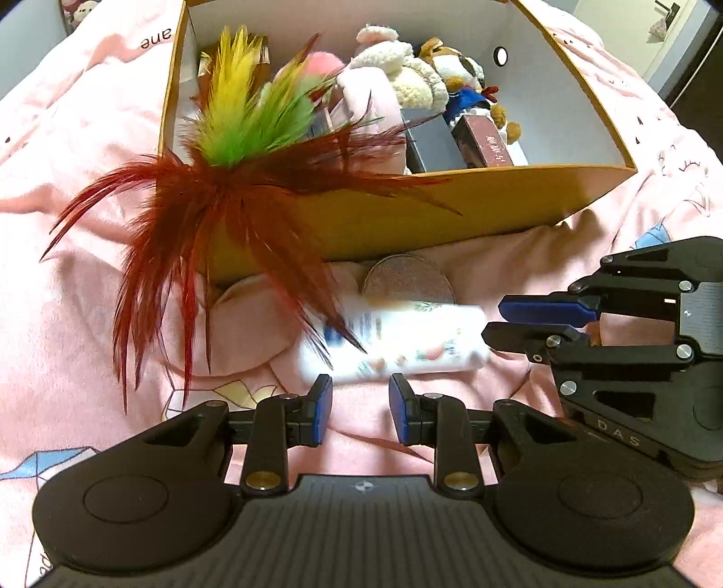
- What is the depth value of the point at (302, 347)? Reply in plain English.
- Seen from the camera, the point at (302, 347) lies at a depth of 219 mm.
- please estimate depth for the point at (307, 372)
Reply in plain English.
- The scene depth at the point at (307, 372) is 217 mm.
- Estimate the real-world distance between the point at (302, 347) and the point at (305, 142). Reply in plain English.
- The 3D distance between the point at (302, 347) and the point at (305, 142) comes to 130 mm.
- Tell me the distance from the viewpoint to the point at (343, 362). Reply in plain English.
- The range from the camera to the point at (343, 362) is 215 mm.
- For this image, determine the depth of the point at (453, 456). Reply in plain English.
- The point at (453, 456) has a depth from the camera of 72 mm.
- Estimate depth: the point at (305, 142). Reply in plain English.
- The estimated depth of the point at (305, 142) from the camera is 142 mm.
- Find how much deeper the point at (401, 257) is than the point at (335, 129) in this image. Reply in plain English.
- Seen from the camera, the point at (401, 257) lies further off than the point at (335, 129) by about 91 mm.
